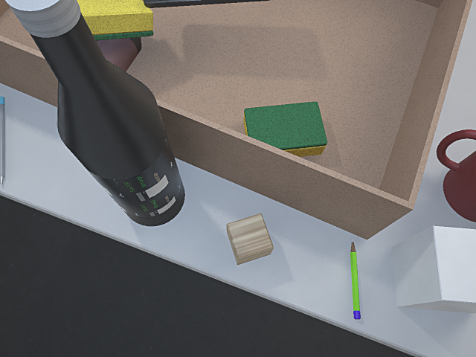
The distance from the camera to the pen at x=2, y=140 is 475 mm.
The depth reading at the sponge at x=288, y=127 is 458 mm.
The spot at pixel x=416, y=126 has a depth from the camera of 415 mm.
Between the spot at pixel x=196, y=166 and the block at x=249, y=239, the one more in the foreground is the block at x=249, y=239.
